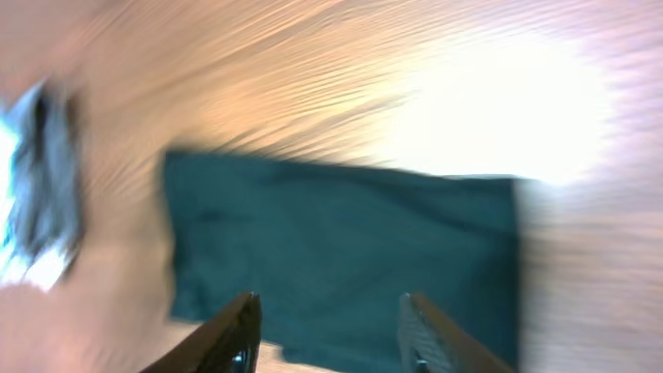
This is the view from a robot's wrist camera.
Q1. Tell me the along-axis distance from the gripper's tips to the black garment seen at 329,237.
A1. 19.2 cm

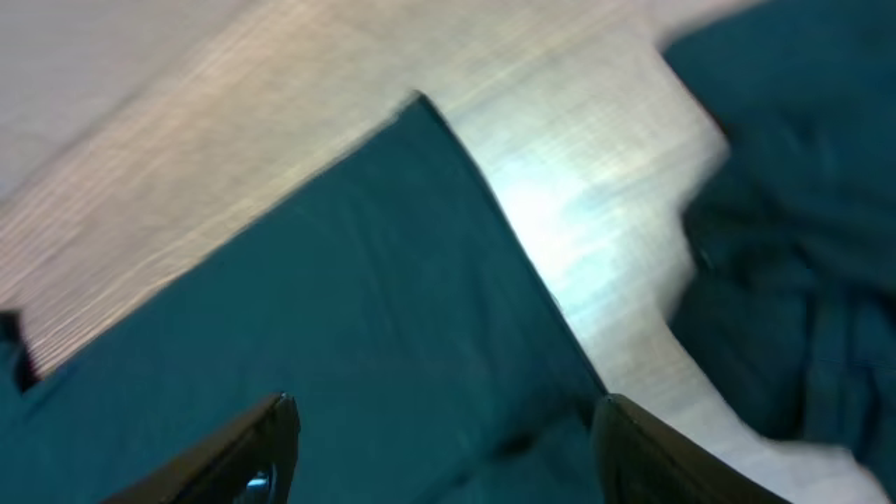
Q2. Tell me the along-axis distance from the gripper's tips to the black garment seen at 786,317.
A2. 11.2 cm

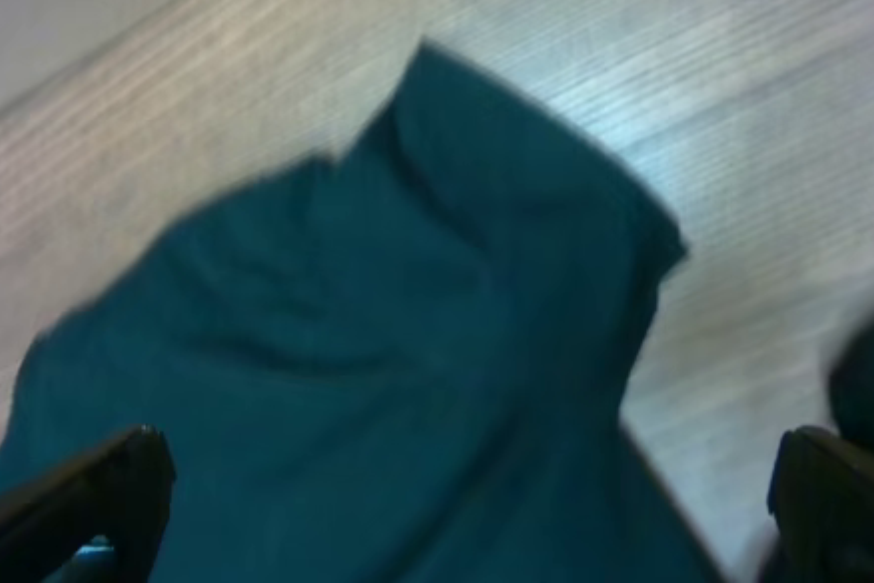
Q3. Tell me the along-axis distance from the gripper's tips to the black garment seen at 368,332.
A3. 17.9 cm

